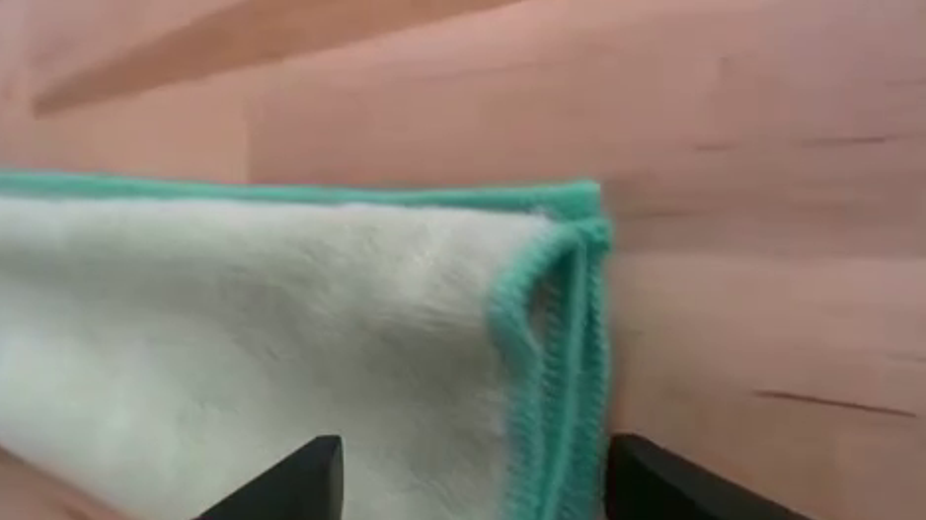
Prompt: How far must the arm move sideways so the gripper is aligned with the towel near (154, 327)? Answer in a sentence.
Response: The TCP must translate sideways to align with the towel near (154, 327), by 7.6 centimeters left.

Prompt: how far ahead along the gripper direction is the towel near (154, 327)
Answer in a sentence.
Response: Along where the gripper points, the separation between its tips and the towel near (154, 327) is 5.6 centimeters.

